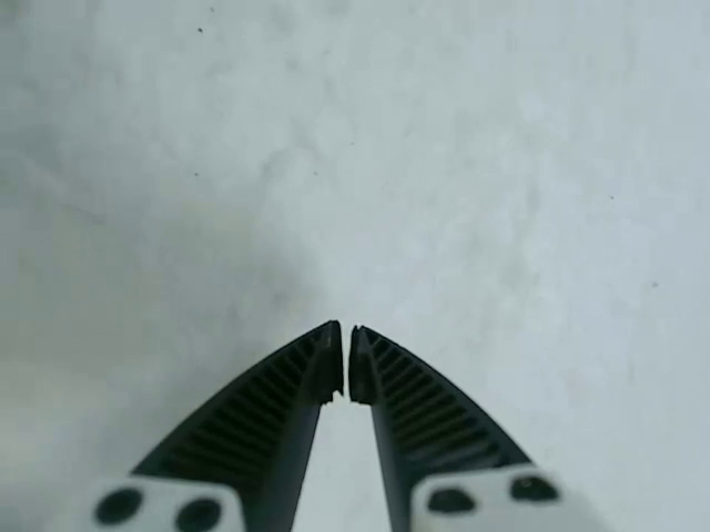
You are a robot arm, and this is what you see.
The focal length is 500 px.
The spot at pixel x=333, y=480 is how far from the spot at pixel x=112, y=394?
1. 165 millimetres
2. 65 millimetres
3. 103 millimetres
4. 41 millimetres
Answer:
2.
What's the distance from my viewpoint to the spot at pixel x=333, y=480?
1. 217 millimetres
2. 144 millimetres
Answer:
2.
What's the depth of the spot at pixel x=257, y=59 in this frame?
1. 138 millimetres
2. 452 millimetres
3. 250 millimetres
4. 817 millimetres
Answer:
1.
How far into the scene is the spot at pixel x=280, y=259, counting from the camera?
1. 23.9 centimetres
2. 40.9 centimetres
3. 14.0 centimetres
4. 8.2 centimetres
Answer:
3.
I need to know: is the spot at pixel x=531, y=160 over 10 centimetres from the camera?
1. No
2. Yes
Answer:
2.
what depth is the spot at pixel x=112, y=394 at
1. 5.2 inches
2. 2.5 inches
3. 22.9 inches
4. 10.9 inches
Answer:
1.
